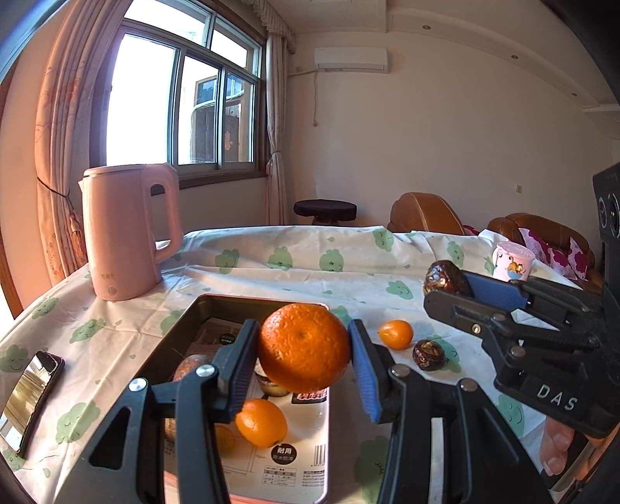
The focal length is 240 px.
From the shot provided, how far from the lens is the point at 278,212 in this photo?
2.389 meters

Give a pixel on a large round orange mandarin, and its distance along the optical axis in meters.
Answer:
[303,346], 0.099 meters

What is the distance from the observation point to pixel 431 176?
2.151m

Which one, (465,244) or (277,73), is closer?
(465,244)

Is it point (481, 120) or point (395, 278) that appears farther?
point (481, 120)

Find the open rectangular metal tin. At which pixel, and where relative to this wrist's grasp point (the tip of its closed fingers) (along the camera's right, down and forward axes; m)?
(182,323), offset (-0.123, 0.025, 0.083)

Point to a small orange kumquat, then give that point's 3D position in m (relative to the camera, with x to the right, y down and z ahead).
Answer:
(394, 333), at (0.100, 0.075, 0.239)

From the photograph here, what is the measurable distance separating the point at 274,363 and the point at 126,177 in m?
0.351

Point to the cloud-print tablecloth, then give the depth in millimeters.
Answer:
(310, 264), 429 millimeters

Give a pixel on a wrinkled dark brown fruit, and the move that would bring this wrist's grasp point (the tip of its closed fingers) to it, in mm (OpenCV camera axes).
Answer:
(427, 354), offset (128, 57, 78)

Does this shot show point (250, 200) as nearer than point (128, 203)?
No

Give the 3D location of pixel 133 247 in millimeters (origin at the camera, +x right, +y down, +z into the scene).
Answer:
(-270, -29, 307)

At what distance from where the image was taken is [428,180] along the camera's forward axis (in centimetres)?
217.5

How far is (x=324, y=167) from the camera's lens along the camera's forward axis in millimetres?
2447

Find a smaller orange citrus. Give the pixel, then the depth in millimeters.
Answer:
(262, 422), 134 millimeters

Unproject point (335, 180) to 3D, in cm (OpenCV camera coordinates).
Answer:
(35.2, -92.7, 247.2)

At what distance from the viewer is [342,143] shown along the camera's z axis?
7.523ft

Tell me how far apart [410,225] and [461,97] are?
186.7cm

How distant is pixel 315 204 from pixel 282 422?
2.218 m

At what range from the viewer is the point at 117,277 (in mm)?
293

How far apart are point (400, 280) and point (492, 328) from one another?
13.11 inches

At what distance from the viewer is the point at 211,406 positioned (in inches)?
2.53

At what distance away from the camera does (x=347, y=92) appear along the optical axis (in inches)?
80.42
